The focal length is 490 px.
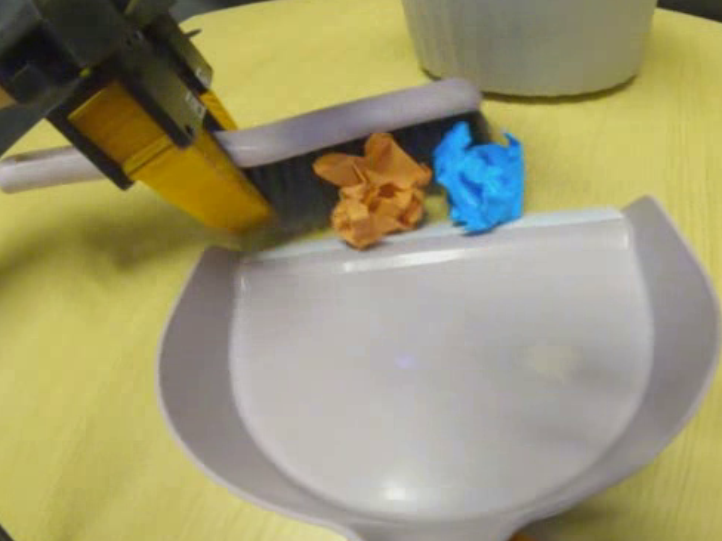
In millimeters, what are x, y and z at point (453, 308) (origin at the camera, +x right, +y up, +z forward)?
(39, -17, 202)

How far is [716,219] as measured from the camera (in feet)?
0.750

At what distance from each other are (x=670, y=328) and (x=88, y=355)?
13.28 inches

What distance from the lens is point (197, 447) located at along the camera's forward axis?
0.146 m

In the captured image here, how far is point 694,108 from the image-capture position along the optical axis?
0.293 m

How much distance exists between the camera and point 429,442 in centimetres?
16.7

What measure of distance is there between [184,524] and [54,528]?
4.44 inches

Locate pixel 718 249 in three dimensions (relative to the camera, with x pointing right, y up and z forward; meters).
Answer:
(0.193, 0.023, 0.216)

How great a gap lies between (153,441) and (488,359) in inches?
7.42

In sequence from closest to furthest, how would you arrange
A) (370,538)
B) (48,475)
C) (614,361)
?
1. (370,538)
2. (614,361)
3. (48,475)

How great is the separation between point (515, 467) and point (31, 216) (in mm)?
534

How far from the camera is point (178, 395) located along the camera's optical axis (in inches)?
6.52

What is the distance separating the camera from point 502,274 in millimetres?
205

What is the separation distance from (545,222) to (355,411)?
12.7 cm

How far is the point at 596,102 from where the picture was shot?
1.016ft

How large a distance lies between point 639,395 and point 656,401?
0.012 m

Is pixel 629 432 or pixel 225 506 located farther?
pixel 225 506

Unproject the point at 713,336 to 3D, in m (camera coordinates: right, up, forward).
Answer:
(0.113, -0.019, 0.126)

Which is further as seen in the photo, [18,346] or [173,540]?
[18,346]

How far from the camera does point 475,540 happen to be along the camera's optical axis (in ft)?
0.352

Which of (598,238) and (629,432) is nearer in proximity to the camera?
(629,432)

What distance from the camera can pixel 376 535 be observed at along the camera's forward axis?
118 mm

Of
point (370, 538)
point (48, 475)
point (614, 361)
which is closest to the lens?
point (370, 538)
